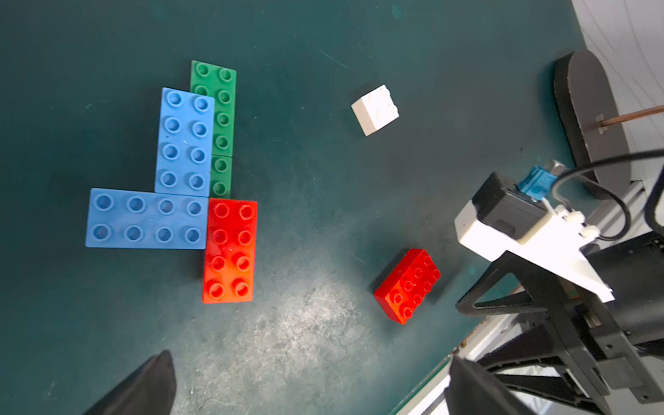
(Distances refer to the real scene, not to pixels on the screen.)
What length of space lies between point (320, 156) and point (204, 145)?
0.109 meters

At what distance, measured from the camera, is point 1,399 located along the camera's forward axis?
0.499 feet

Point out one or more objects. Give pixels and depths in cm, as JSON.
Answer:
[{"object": "pinwheel", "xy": [189, 186], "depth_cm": 17.5}, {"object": "loose red brick", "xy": [407, 285], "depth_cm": 27.2}, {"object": "small white brick", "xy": [374, 109], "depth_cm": 27.3}]

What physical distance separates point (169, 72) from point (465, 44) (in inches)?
13.43

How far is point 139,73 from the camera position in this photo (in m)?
0.202

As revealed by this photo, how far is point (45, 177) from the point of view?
0.171m

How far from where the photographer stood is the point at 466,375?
87mm

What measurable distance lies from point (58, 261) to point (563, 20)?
2.276 ft

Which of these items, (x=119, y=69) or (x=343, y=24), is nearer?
(x=119, y=69)

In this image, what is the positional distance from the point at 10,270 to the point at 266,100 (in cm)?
20.2

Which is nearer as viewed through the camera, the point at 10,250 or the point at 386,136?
the point at 10,250

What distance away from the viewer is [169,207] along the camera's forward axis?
0.168 m

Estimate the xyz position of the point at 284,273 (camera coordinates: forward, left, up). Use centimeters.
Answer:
(23.8, 4.0, -5.2)

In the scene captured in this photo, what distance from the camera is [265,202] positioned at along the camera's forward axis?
0.236 m

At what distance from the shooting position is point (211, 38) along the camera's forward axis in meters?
0.228

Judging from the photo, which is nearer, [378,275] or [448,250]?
[378,275]

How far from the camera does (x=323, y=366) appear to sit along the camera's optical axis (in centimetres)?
24.6

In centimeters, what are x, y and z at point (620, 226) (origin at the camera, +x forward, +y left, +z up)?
(49.3, -45.9, -2.9)
